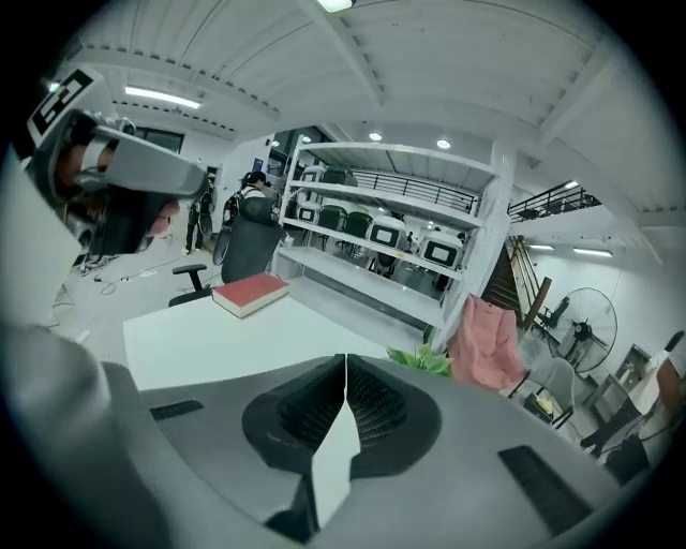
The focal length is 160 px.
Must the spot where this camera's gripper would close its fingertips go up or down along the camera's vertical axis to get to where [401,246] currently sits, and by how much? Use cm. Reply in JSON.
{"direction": "up", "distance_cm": 29.0}

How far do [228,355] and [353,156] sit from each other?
188.7 cm

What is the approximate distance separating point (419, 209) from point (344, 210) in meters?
0.775

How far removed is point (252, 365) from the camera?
0.345m

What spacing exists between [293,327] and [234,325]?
194mm

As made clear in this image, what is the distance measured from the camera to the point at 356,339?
0.562m

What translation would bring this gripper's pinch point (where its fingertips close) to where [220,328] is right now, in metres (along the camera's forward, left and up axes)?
(0.304, 0.377, -0.111)

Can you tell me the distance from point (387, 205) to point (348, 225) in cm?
44.7

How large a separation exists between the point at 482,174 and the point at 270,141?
526.7 cm

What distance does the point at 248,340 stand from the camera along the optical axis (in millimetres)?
413

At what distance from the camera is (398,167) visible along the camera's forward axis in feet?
4.942

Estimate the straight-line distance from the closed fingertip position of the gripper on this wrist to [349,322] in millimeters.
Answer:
1677

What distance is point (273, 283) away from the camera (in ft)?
2.190

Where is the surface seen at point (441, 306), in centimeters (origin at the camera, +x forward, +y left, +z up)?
(156.8, -102.0, -33.2)

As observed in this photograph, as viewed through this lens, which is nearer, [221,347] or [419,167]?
[221,347]

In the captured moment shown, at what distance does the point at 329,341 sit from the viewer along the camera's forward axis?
516 mm

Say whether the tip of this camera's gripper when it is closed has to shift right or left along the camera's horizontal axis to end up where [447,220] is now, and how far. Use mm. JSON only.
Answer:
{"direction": "right", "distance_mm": 888}

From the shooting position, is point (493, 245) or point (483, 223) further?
point (493, 245)

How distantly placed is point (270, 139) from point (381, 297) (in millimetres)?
5309

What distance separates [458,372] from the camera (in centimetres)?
104.6

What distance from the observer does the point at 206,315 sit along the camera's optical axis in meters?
0.432

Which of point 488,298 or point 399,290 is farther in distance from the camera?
point 488,298

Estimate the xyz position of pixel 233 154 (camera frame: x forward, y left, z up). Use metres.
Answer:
(3.003, 2.807, 3.005)

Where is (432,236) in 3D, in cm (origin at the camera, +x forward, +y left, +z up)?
(115.4, -67.6, 30.1)

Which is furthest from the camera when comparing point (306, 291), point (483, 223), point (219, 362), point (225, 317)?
point (306, 291)

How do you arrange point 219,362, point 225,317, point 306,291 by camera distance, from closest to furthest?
point 219,362 < point 225,317 < point 306,291

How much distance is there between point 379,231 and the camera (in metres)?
1.297
